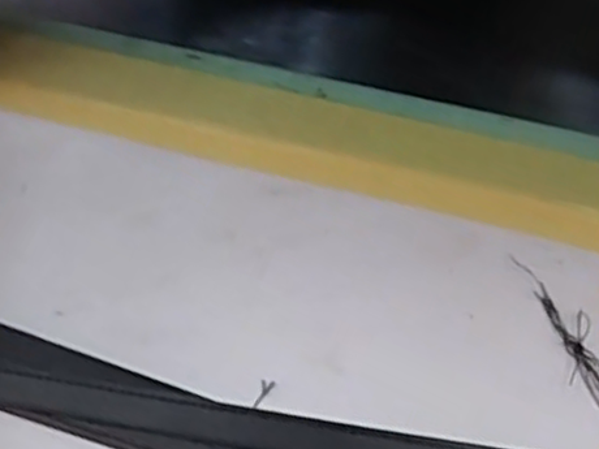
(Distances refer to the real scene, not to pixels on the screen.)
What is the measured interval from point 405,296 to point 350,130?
0.249 ft

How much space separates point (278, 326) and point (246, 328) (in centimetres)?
1.1

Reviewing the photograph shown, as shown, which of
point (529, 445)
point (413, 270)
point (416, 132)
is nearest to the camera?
point (529, 445)

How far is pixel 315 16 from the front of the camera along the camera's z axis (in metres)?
0.422

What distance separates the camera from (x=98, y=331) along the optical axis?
0.284m

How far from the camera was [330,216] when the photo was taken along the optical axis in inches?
11.93

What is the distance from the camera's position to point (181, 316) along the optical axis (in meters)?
0.286

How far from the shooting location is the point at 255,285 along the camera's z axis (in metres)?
0.292

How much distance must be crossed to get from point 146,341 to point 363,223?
0.090 meters

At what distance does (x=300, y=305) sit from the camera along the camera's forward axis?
0.942 ft

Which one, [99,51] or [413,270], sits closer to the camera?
[413,270]

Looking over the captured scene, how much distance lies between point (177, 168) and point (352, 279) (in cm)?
8.3

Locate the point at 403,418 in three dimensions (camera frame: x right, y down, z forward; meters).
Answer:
(0.034, 0.064, 0.266)

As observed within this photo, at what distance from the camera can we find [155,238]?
30.1 centimetres

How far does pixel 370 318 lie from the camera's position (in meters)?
0.283

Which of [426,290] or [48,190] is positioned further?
[48,190]

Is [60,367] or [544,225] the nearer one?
[60,367]

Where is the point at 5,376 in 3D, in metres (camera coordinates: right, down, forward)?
(-0.095, 0.049, 0.266)

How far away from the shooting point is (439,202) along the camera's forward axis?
0.996 ft

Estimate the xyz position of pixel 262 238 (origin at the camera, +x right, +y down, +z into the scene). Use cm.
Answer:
(-1.4, 0.5, 29.9)

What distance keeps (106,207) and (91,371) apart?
0.232 ft

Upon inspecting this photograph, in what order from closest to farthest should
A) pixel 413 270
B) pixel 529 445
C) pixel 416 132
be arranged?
pixel 529 445
pixel 413 270
pixel 416 132

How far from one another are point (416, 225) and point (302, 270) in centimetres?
4.6
